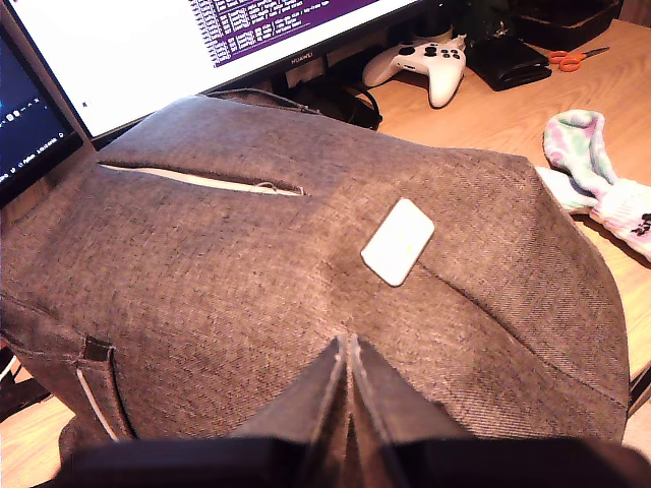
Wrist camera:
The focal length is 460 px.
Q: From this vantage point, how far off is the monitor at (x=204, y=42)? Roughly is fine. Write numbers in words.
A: Fifty-two centimetres
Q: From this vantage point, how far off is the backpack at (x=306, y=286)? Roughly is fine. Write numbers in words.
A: Twenty-two centimetres
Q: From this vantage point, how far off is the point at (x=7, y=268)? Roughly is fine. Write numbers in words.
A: Twenty-eight centimetres
